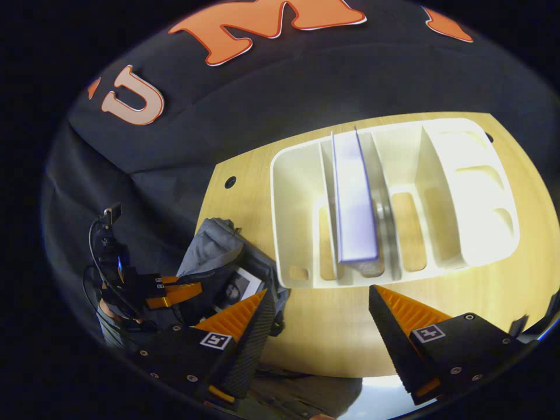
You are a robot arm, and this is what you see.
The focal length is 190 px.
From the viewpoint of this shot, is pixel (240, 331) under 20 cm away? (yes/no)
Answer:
Yes
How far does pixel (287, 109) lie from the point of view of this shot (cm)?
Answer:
44.2 cm
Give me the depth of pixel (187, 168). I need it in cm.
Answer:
75.1 cm
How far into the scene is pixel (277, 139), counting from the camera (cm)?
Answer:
58.0 cm
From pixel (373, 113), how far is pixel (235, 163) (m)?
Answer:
0.510 m
